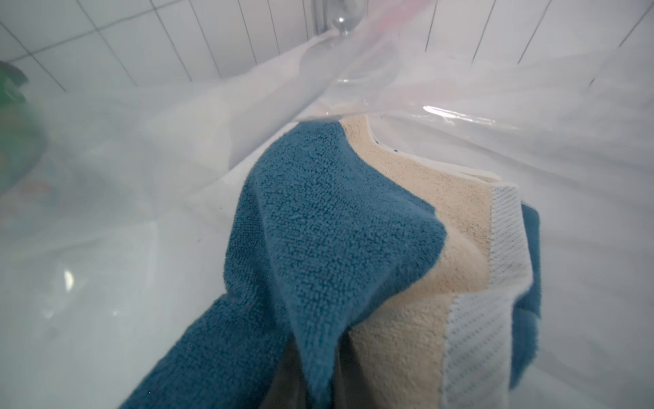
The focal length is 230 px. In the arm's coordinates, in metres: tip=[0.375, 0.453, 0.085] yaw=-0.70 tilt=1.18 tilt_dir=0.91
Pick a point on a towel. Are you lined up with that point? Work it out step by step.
Towel: pixel (432, 328)
Going straight down, the gripper lands at: (322, 335)
Offset right in the picture ≈ 0.043 m
Offset up in the picture ≈ 0.000 m
Picture right, in the arm's axes = (cos(yaw), sin(yaw)) = (cos(-0.70), sin(-0.70)) = (0.765, -0.644)
Picture up, in the arm's axes = (-sin(yaw), cos(yaw)) = (0.644, 0.765)
Move = offset right × picture right + offset up × picture up = 0.043 × (0.765, -0.644) + 0.000 × (0.644, 0.765) = (0.033, -0.028) m
Target = tip + move = (0.375, 0.453) + (0.033, -0.028) = (0.408, 0.425) m
Length of the move = √(0.033² + (-0.028)²) = 0.043 m
Lined up (within 0.02 m)? 0.043 ≥ 0.02, so no
